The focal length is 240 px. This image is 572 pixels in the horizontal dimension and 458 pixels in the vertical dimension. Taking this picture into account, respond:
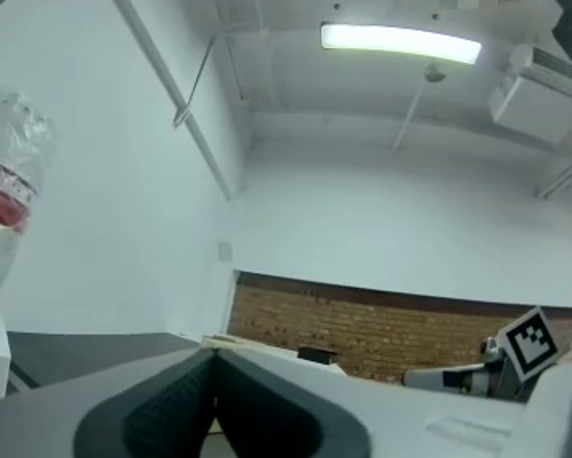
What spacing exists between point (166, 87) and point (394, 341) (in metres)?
2.709

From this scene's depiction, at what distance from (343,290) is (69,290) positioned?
2.220 metres

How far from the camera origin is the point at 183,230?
5.030 ft

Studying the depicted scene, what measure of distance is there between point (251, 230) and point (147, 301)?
1.424 metres

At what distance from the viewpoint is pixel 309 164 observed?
8.919 feet

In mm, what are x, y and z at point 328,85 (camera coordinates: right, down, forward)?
(477, -1398, 2296)

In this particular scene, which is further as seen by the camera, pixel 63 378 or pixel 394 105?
pixel 394 105

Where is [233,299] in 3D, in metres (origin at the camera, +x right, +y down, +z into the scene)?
(-0.506, 0.720, 2.363)

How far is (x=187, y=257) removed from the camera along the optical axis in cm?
161.7

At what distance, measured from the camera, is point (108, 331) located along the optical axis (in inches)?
33.33

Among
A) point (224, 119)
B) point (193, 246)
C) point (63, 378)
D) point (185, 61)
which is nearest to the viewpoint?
point (63, 378)

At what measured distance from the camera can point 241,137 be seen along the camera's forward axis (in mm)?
2468

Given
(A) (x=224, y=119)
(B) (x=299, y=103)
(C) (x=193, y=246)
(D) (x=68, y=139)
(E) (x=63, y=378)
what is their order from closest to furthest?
(E) (x=63, y=378) < (D) (x=68, y=139) < (C) (x=193, y=246) < (A) (x=224, y=119) < (B) (x=299, y=103)

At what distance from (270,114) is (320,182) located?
901mm

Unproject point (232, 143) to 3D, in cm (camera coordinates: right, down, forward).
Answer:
(-47.8, -81.1, 219.3)

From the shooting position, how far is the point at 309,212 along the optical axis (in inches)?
98.99

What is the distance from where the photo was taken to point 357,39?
1479mm

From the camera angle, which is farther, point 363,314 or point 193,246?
point 363,314

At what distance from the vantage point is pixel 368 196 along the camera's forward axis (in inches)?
100.85

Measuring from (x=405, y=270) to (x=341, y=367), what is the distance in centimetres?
105.9

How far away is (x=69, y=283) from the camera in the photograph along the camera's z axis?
637mm

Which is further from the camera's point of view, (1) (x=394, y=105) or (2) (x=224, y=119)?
(1) (x=394, y=105)

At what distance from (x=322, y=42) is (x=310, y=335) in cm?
238.6
